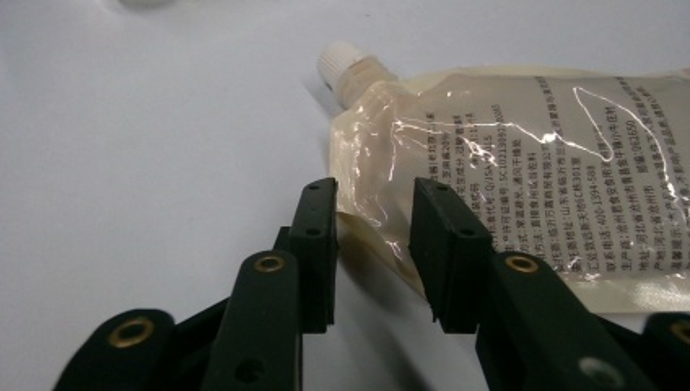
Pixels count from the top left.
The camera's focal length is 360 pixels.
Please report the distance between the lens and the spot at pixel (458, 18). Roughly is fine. 17cm.
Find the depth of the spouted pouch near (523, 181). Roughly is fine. 11cm.
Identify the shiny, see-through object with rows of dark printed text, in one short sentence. It is a plastic pouch with a capped spout.
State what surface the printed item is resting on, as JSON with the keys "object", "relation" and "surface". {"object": "printed pouch", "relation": "on", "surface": "plain white surface"}
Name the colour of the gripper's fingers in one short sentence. The gripper's fingers are black.
